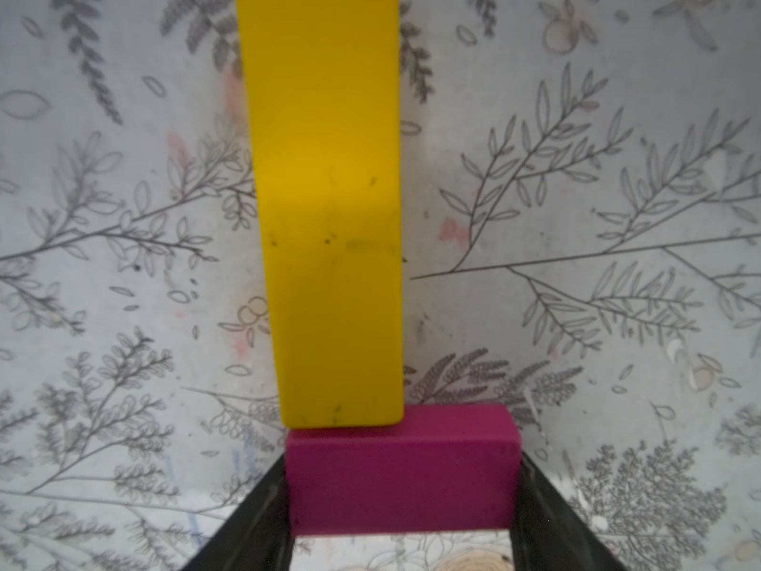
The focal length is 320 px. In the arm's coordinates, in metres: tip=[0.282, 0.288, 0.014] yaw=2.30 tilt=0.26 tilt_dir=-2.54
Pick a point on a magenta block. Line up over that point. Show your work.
Magenta block: pixel (424, 474)
Spot straight below the gripper: (405, 467)
Gap right in the image ≈ 0.005 m
Gap up in the image ≈ 0.007 m (as if seen from straight overhead; perspective puts the point's pixel below the landing spot)
Image right, in the arm's axes = (cos(yaw), sin(yaw)) = (cos(2.30), sin(2.30)) = (-0.666, 0.746)
Image up, in the arm's axes = (-sin(yaw), cos(yaw)) = (-0.746, -0.666)
Move = gap right * image right + gap up * image up = 0.005 * (-0.666, 0.746) + 0.007 * (-0.746, -0.666) = (-0.009, -0.001) m
Goal = tip + move = (0.282, 0.288) + (-0.009, -0.001) = (0.273, 0.287) m
Length of the move = sqrt((-0.009)^2 + (-0.001)^2) = 0.009 m
Lined up before the move (within 0.02 m)? 0.009 < 0.02, so yes
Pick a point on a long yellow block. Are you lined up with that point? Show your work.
Long yellow block: pixel (320, 48)
Spot straight below the gripper: (405, 467)
Gap right in the image ≈ -0.017 m
Gap up in the image ≈ 0.096 m
Image right, in the arm's axes = (cos(yaw), sin(yaw)) = (cos(2.30), sin(2.30)) = (-0.666, 0.746)
Image up, in the arm's axes = (-sin(yaw), cos(yaw)) = (-0.746, -0.666)
Move = gap right * image right + gap up * image up = -0.017 * (-0.666, 0.746) + 0.096 * (-0.746, -0.666) = (-0.060, -0.077) m
Goal = tip + move = (0.282, 0.288) + (-0.060, -0.077) = (0.222, 0.211) m
Length of the move = sqrt((-0.060)^2 + (-0.077)^2) = 0.098 m
Lined up (within 0.02 m)? 0.098 >= 0.02, so no
